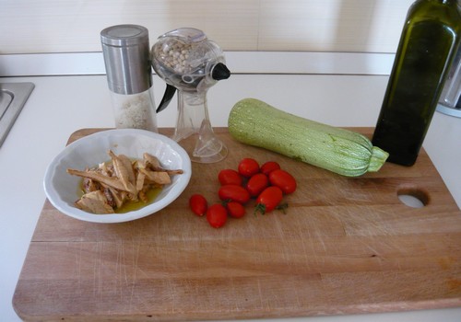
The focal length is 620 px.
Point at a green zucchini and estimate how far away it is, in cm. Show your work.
Pixel: (303, 139)
Endpoints: (230, 115), (383, 163)
Size in pixels = sqrt((383 - 230)^2 + (163 - 115)^2) = 160 px
Physical size: about 18.6 cm
Distance from the camera = focal length * physical size / size in pixels = 620 * 18.6 / 160 = 72.1 cm
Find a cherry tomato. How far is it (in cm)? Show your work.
Pixel: (233, 193)
Endpoints: (218, 191), (249, 196)
Size in pixels = sqrt((249 - 218)^2 + (196 - 191)^2) = 31 px
Physical size: about 3.4 cm
Distance from the camera = focal length * physical size / size in pixels = 620 * 3.4 / 31 = 68.0 cm
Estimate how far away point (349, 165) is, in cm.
69.4
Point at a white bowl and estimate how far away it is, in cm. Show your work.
Pixel: (99, 155)
Endpoints: (43, 180), (189, 158)
Size in pixels = sqrt((189 - 43)^2 + (180 - 158)^2) = 148 px
Physical size: about 16.7 cm
Distance from the camera = focal length * physical size / size in pixels = 620 * 16.7 / 148 = 70.0 cm
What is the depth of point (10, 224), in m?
0.672
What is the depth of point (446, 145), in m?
0.805
